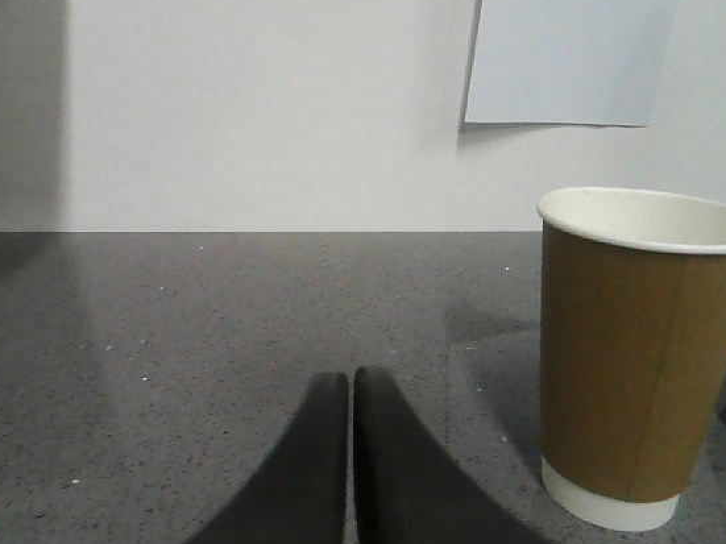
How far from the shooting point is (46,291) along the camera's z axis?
1.668ft

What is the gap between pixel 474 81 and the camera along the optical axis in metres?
0.63

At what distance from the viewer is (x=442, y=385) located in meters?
0.39

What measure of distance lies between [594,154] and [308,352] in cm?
40.8

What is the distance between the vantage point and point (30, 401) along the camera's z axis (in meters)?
0.36

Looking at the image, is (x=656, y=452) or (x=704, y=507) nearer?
(x=656, y=452)

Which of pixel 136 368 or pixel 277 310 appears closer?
pixel 136 368

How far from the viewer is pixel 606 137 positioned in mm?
669

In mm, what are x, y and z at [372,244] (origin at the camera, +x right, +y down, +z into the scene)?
(10, -27, 647)

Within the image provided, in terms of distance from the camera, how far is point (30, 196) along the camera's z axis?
64.5 centimetres

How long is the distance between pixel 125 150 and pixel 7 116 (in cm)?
11.3

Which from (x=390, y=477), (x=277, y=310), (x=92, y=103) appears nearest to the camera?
(x=390, y=477)

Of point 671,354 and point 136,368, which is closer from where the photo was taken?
point 671,354

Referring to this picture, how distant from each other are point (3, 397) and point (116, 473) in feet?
0.35

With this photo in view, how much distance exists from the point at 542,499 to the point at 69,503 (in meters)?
0.20

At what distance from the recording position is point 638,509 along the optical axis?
27.3cm

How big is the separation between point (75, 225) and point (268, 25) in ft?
0.92

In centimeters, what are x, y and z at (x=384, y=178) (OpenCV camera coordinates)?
(2.2, -9.6, 66.8)

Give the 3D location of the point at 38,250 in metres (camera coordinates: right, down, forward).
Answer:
(-0.298, -0.020, 0.597)

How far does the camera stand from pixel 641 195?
0.30 m

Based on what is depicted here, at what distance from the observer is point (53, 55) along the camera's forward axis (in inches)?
23.68

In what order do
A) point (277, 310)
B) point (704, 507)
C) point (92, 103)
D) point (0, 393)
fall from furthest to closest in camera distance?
1. point (92, 103)
2. point (277, 310)
3. point (0, 393)
4. point (704, 507)

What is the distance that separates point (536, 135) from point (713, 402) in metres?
0.45
